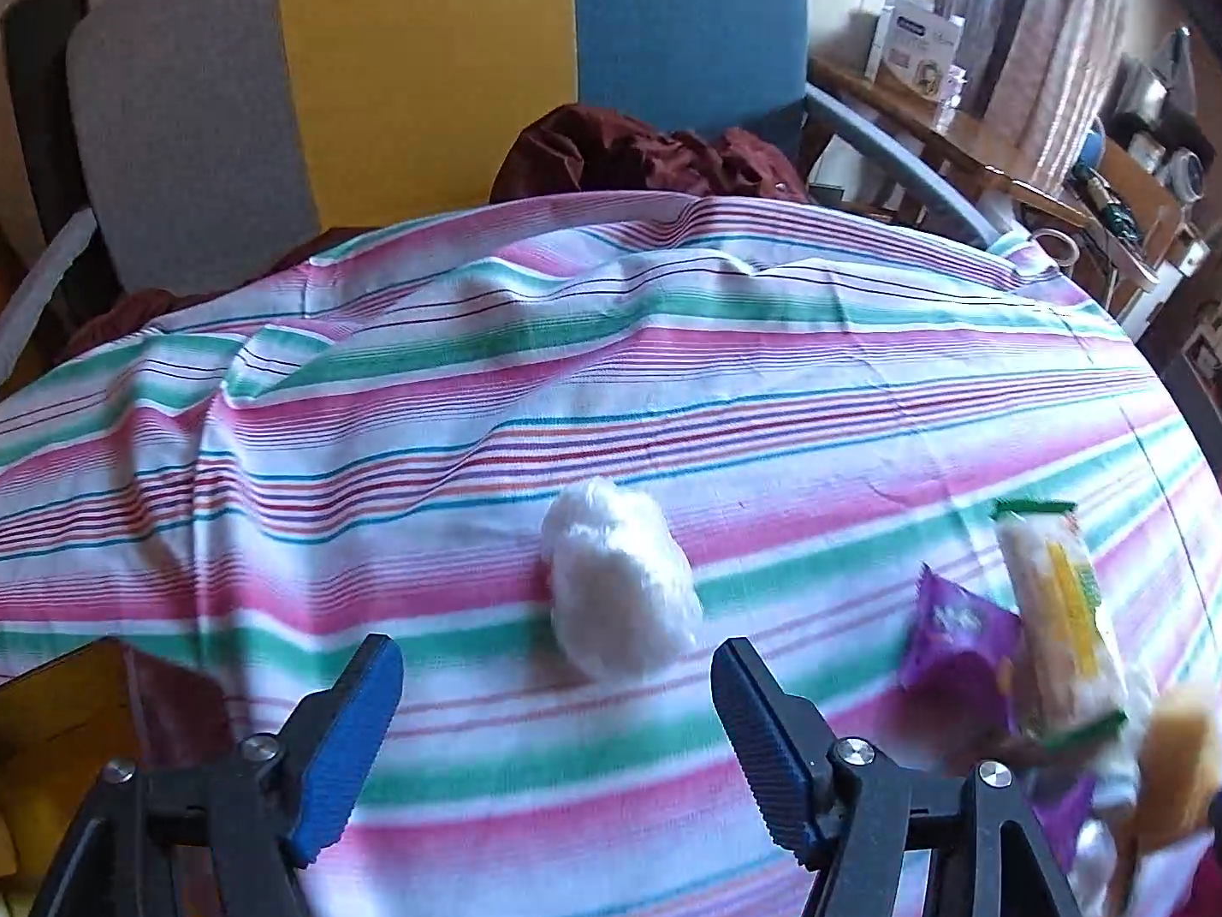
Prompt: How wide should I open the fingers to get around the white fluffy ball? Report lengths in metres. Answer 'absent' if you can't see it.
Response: 0.044

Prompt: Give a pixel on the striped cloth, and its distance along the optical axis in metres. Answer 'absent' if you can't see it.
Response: [473, 450], 0.206 meters

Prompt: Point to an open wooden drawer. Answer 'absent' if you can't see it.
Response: absent

